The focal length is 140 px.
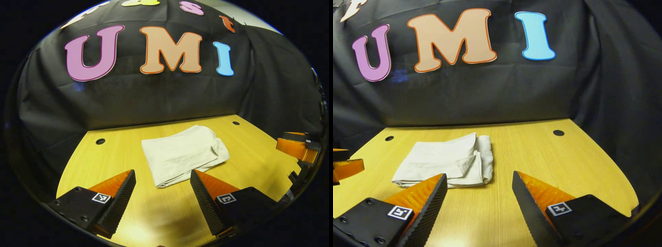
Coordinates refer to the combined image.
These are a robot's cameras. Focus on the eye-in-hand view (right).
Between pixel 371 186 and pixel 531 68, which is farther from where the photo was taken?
pixel 531 68

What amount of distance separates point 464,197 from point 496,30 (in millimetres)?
715

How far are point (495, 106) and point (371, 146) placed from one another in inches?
27.24

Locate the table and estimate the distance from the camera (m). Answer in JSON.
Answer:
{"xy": [572, 170], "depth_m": 0.396}

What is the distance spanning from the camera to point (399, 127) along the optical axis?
2.287 feet

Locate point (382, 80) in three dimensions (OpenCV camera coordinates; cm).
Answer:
(-56.3, -23.8, 48.5)

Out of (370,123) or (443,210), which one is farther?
(370,123)

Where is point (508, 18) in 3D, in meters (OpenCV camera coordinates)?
(0.075, -0.541, 0.467)

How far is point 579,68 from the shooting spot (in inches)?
23.70

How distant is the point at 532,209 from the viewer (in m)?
0.088

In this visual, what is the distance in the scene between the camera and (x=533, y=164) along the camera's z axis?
1.470 feet

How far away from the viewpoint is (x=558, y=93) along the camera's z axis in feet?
2.142

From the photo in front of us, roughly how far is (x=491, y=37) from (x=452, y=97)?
359 millimetres

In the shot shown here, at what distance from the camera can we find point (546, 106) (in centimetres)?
68.5

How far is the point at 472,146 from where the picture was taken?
0.440m

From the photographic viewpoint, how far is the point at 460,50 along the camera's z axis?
0.500 metres

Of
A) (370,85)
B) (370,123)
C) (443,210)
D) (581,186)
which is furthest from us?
(370,123)

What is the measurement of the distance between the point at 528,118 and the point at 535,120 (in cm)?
5.0
